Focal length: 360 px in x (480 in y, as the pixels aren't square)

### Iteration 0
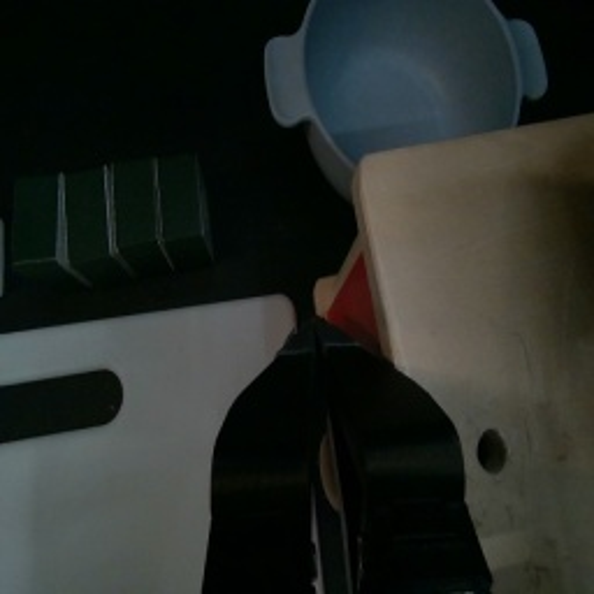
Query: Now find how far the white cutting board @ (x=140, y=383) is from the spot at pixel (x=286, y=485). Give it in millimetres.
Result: 165 mm.
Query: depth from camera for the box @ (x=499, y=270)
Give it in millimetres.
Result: 113 mm.
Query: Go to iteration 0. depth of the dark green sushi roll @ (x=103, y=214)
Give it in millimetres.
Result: 194 mm.

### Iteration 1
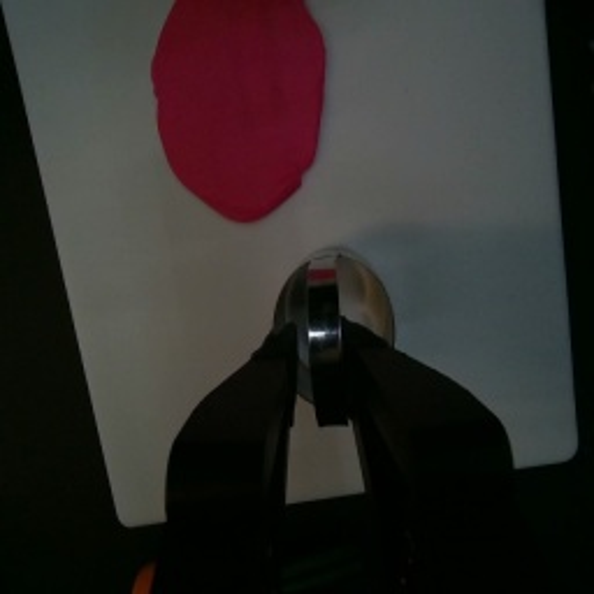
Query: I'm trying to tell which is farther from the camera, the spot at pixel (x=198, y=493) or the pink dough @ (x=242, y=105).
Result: The pink dough @ (x=242, y=105).
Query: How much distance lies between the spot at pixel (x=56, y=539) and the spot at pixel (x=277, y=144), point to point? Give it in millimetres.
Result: 252 mm.
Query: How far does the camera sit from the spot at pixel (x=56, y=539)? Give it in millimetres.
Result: 252 mm.

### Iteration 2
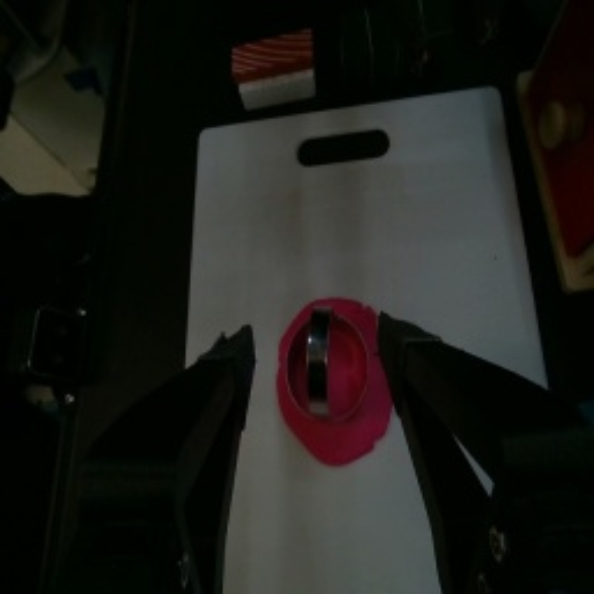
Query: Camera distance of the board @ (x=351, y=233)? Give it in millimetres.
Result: 313 mm.
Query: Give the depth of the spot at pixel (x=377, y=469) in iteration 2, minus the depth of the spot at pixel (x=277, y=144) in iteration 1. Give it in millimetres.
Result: 66 mm.
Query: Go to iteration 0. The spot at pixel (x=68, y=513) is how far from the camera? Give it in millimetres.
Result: 193 mm.

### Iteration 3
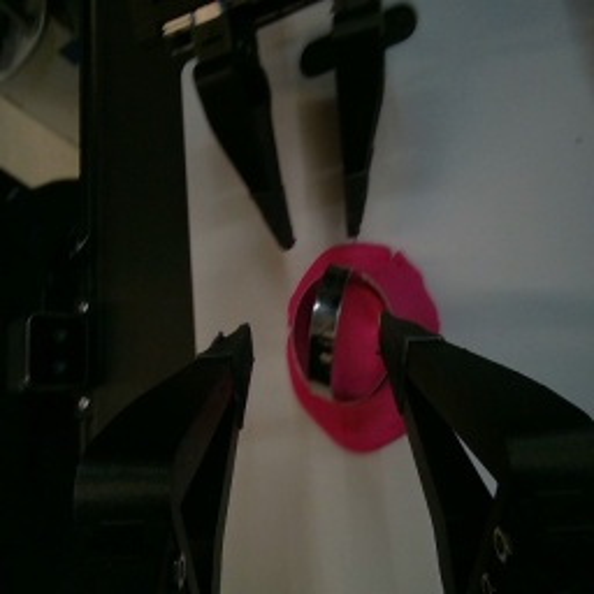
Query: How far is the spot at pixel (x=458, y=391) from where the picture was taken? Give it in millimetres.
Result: 88 mm.
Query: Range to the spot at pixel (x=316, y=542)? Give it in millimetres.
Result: 231 mm.
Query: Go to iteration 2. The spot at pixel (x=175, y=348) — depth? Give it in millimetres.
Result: 316 mm.
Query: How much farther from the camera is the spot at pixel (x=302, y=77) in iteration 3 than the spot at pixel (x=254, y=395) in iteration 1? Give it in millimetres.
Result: 174 mm.
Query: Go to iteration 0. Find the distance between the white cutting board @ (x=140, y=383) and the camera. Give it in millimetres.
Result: 209 mm.
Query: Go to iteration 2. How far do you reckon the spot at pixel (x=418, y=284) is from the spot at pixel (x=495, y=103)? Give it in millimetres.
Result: 147 mm.
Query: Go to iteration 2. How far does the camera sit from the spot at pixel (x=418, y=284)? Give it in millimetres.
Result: 292 mm.
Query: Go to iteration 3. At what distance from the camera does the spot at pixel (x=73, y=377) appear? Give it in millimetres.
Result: 286 mm.
